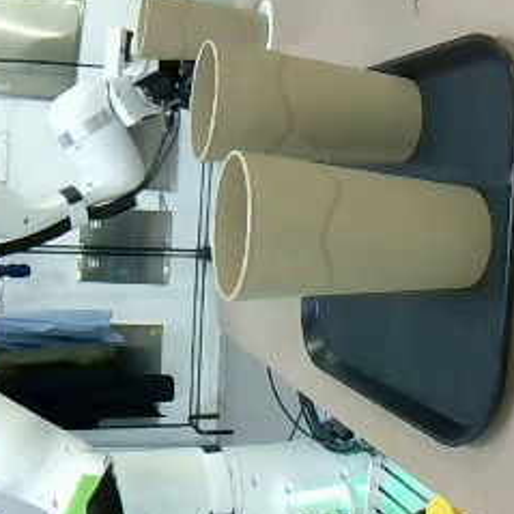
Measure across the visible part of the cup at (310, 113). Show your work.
Physical size ≈ 16.6 cm
Endpoints: (192, 96), (420, 129)
Size in the image = √((420 - 192)² + (129 - 96)²) = 230 px
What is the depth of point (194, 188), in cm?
416.8
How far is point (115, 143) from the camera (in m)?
1.09
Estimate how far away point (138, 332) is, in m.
4.13
